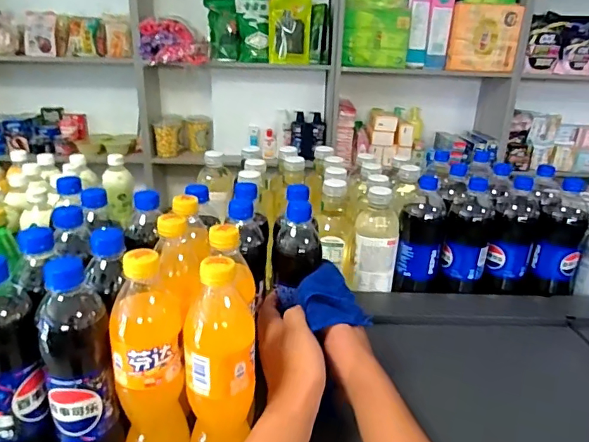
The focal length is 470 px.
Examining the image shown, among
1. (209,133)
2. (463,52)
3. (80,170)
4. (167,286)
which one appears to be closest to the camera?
(167,286)

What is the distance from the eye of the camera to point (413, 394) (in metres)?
0.730

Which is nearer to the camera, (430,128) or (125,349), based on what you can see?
(125,349)

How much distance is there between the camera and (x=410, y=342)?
2.462 feet

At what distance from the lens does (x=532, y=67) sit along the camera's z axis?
1.794 meters

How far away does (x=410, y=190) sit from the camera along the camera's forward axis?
894mm

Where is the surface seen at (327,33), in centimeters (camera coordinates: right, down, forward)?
(12.8, -73.3, 182.5)

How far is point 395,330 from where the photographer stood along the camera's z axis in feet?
2.503

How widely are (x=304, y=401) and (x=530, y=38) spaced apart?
1.797 metres

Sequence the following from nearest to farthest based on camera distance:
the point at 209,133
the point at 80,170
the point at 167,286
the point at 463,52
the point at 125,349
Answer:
1. the point at 125,349
2. the point at 167,286
3. the point at 80,170
4. the point at 463,52
5. the point at 209,133

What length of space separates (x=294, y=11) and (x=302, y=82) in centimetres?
27.2

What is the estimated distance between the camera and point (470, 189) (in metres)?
0.770

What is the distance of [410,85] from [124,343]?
6.270 feet

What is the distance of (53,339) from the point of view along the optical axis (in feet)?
1.307

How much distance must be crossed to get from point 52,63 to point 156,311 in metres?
1.886

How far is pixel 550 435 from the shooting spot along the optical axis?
2.006 feet

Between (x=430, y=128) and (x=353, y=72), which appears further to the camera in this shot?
(x=430, y=128)

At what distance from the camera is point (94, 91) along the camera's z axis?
6.729ft

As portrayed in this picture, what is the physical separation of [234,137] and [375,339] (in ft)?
4.729

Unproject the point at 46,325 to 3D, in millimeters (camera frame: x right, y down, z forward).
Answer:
(-210, 88, 394)

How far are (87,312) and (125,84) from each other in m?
1.820

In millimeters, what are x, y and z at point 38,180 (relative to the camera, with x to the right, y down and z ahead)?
(-460, -73, 838)

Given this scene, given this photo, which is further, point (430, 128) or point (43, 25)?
point (430, 128)
